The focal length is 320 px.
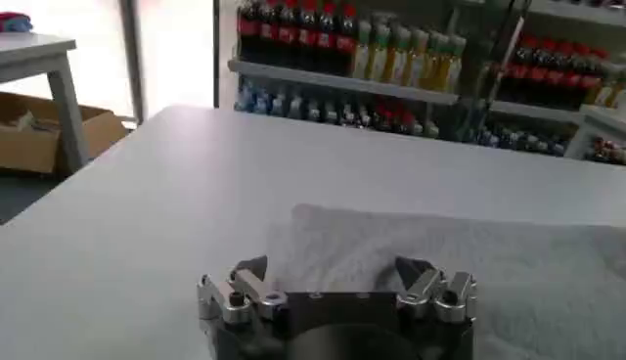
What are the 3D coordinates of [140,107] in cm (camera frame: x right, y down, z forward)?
(-104.4, -46.3, 192.8)

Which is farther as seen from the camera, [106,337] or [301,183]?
[301,183]

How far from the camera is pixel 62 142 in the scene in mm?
1584

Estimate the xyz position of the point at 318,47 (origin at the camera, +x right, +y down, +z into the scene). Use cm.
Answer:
(1.6, -50.3, 118.6)

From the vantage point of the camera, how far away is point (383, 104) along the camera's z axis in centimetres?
141.5

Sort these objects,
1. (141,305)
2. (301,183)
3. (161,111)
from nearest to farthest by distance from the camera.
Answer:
(141,305) → (301,183) → (161,111)

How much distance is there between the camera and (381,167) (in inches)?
16.72

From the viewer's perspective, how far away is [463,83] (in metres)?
1.235

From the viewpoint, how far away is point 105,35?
69.50 inches

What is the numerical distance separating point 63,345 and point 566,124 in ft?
6.216

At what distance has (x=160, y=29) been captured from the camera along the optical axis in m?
1.743

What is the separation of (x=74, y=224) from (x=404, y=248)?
26.8 cm

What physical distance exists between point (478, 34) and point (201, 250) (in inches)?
50.27

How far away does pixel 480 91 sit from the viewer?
1.158 meters

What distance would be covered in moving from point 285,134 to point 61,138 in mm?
1628

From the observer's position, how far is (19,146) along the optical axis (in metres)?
1.538

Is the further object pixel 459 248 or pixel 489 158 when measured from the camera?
pixel 489 158

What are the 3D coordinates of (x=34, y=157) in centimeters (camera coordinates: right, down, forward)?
(-135.8, -13.2, 155.6)

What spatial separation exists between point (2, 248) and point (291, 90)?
4.280 ft

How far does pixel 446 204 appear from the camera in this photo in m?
0.366

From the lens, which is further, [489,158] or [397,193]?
[489,158]

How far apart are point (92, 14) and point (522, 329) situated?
2.246 meters

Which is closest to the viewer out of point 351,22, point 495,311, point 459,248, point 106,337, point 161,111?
point 106,337
